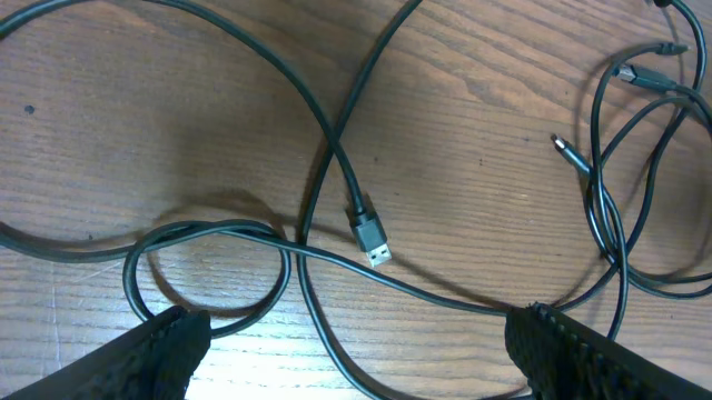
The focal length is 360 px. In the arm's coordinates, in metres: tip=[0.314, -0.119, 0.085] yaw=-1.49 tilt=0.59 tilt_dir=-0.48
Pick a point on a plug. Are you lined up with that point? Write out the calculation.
Plug: at (367, 227)
Going straight down, the gripper lands at: (295, 273)
Gap right in the picture ≈ 0.036 m
Gap up in the picture ≈ 0.023 m
Picture right, in the arm's axes = (cos(yaw), sin(yaw)) = (cos(-1.49), sin(-1.49)) = (0.081, -0.997)
Picture up, in the arm's axes = (-sin(yaw), cos(yaw)) = (0.997, 0.081)
Move = gap right × picture right + gap up × picture up = 0.036 × (0.081, -0.997) + 0.023 × (0.997, 0.081) = (0.026, -0.034) m
New position = tip + move = (0.314, -0.119) + (0.026, -0.034) = (0.340, -0.153) m
Length of the move = √(0.026² + (-0.034)²) = 0.043 m
Lined up (within 0.02 m)? 0.043 ≥ 0.02, so no
